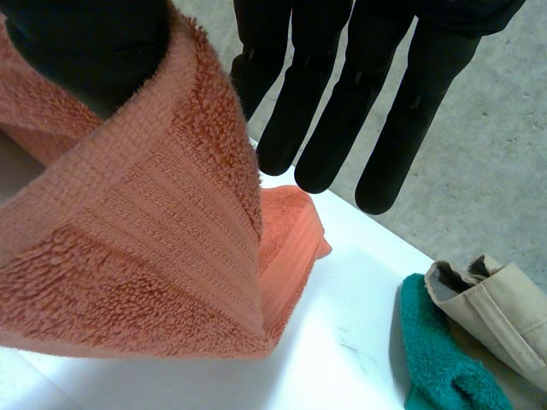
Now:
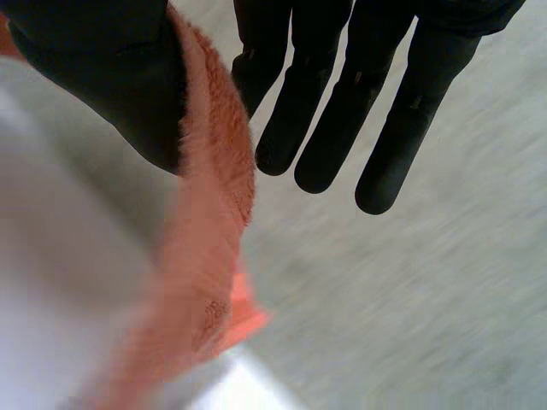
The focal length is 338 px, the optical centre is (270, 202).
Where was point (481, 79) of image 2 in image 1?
out of view
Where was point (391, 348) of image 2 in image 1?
[514, 197]
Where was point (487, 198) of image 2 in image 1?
out of view
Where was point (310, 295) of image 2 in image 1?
[430, 163]
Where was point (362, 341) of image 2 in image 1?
[485, 195]
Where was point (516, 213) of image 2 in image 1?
out of view
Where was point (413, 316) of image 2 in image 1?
[535, 163]
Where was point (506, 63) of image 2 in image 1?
out of view
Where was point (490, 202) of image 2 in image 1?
out of view
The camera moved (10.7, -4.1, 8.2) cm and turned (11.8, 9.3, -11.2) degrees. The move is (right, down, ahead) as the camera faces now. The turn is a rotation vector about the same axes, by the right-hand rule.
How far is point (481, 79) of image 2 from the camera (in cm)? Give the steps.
Same point in image 1: out of view, so can't triangulate
Depth by eye ≈ 44.2 cm
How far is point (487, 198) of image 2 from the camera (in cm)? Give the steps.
Same point in image 1: out of view, so can't triangulate
Depth by eye ≈ 45.7 cm
